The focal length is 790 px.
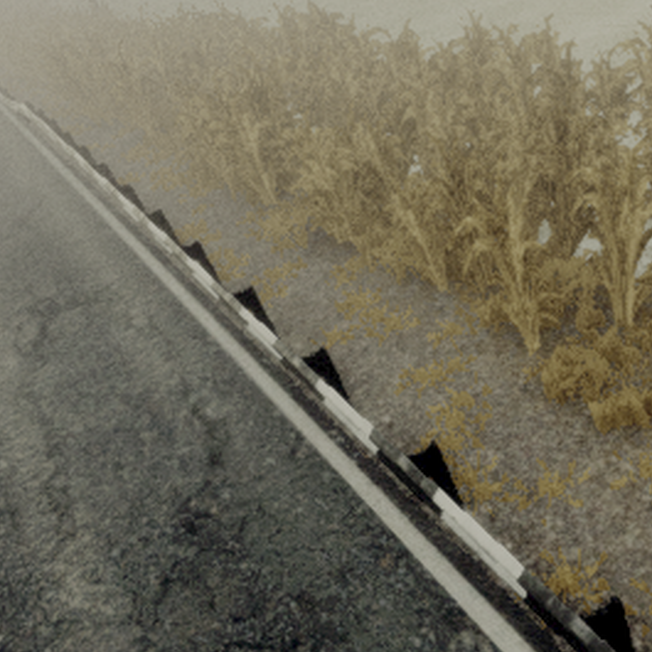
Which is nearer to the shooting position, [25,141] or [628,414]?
[628,414]

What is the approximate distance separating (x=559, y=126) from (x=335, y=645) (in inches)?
260

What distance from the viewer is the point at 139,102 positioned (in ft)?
65.2

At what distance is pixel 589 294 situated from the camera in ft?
26.0

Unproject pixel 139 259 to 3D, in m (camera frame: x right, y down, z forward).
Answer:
(-2.92, -1.02, 13.53)

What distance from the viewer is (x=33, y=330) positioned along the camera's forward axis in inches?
490

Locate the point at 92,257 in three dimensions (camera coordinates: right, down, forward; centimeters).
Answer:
(-385, -111, 1430)

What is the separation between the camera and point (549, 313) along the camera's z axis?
7.35 metres

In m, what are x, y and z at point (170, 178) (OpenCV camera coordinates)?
(-2.99, -2.92, 16.85)

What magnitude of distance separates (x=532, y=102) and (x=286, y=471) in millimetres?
5862

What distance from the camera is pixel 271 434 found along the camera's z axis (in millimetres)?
8170

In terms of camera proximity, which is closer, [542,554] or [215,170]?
[542,554]

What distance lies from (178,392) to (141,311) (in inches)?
103

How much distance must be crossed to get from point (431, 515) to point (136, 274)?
7.86 m

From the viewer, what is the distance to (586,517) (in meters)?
5.93

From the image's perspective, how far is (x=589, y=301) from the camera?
798cm

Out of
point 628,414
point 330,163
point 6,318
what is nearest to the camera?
point 628,414

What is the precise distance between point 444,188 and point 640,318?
2.60 m

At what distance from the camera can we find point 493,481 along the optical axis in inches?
262

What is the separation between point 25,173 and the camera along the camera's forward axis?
20801mm

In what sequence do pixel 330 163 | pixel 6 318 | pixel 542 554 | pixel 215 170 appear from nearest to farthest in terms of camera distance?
pixel 542 554
pixel 330 163
pixel 6 318
pixel 215 170

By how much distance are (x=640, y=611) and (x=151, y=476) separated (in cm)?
506

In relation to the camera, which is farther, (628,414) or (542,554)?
(628,414)
